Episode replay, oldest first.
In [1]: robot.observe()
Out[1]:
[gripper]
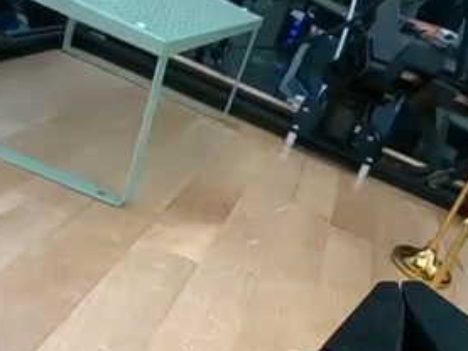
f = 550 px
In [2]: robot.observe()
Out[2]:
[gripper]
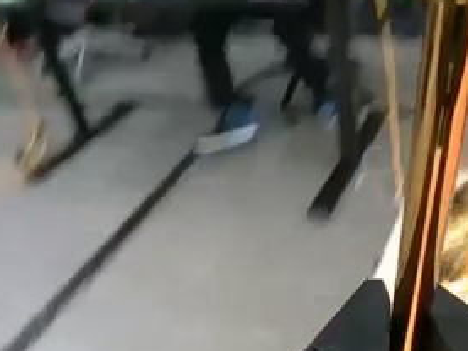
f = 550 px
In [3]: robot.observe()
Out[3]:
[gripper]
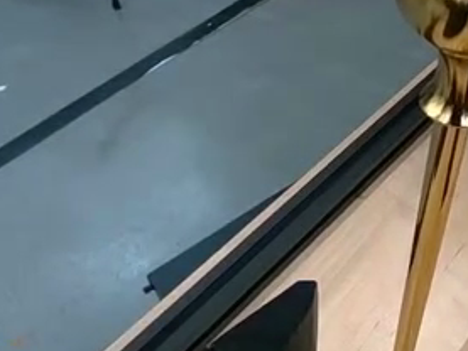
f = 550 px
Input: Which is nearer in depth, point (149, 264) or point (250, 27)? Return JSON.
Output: {"answer": "point (149, 264)"}
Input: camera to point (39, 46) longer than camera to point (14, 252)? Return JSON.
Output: {"answer": true}
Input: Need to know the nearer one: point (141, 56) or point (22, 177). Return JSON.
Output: {"answer": "point (22, 177)"}
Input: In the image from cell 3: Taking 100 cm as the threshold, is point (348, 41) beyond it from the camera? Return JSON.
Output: {"answer": true}
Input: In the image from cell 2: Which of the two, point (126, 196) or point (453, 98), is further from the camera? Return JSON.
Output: {"answer": "point (126, 196)"}
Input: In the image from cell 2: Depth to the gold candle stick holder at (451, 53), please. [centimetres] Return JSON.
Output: {"answer_cm": 6.7}
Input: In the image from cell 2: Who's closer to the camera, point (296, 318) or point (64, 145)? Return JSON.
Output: {"answer": "point (296, 318)"}
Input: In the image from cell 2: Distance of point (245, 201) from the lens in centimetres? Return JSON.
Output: {"answer_cm": 210.8}
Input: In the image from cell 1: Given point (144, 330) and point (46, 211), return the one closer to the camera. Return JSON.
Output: {"answer": "point (144, 330)"}
